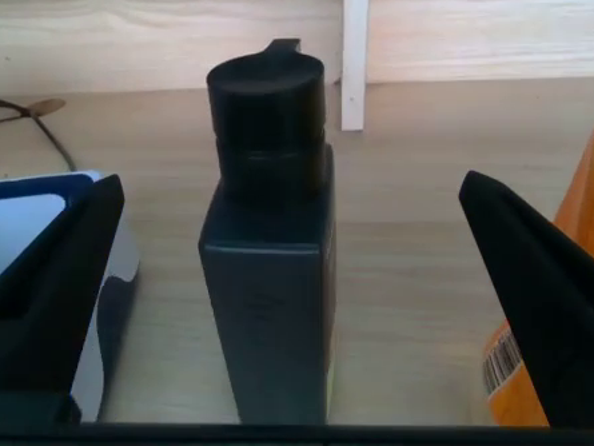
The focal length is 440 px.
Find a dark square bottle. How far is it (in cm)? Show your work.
Location: (267, 286)
Opposite edges: (202, 231), (333, 231)
Size in the image = 333 - 202 = 131 px
Actual size ≈ 3.4 cm
Distance = focal length * actual size / size in the image = 440 * 3.4 / 131 = 11.4 cm
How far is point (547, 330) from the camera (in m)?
0.083
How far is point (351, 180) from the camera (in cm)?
30.0
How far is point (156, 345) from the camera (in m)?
0.212
